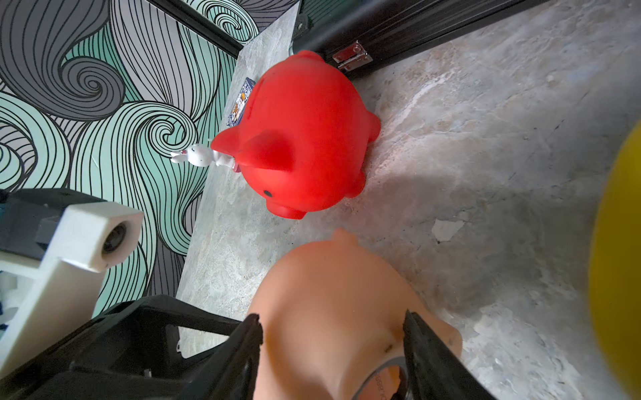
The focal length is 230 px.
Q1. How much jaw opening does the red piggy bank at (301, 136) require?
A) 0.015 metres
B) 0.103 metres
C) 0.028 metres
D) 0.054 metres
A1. B

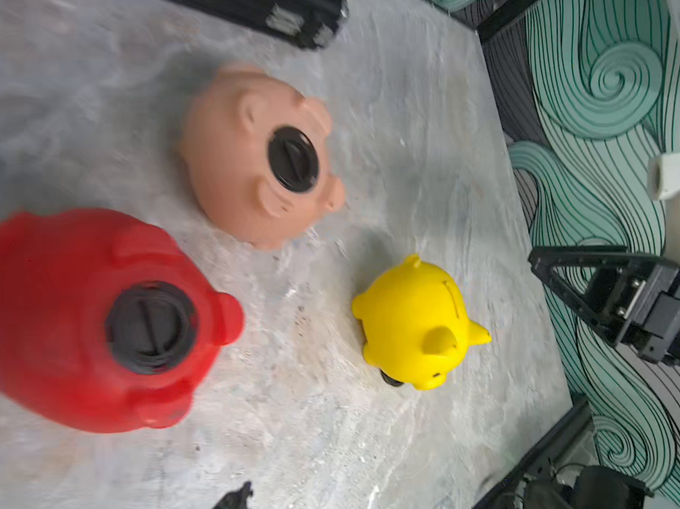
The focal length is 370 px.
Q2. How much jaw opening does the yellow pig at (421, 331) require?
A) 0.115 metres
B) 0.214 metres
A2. A

